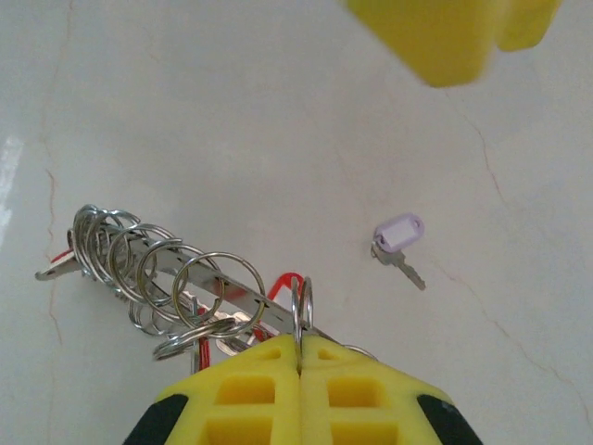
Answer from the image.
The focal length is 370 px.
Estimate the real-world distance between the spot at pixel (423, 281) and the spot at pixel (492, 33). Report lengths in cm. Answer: Somewhere around 22 cm.
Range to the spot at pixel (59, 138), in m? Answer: 0.21 m from the camera.
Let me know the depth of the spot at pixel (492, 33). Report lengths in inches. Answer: Looks like 3 in.
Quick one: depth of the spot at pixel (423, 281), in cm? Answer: Its depth is about 28 cm.
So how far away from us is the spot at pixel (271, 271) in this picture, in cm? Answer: About 24 cm from the camera.
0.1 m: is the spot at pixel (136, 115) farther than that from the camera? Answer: yes
